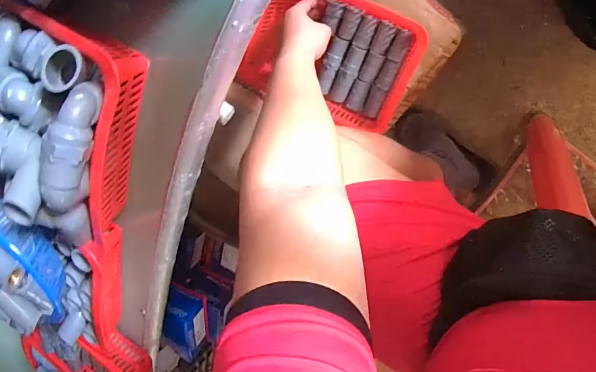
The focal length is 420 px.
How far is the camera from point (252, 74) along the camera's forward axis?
707mm

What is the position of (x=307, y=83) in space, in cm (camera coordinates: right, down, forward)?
(0.7, -12.1, 48.6)

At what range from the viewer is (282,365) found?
205 millimetres

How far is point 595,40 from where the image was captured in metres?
0.688

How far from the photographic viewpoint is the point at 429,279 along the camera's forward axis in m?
0.407

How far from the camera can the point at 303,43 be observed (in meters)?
0.530

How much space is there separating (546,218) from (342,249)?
0.629ft

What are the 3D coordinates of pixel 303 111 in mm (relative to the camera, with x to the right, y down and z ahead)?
(4, -78, 439)

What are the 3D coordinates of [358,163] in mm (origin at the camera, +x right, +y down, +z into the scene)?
(73, -27, 500)

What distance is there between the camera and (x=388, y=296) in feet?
1.339

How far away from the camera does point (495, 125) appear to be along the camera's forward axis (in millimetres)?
788

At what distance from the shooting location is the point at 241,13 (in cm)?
27.5

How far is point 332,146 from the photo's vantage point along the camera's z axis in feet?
1.390
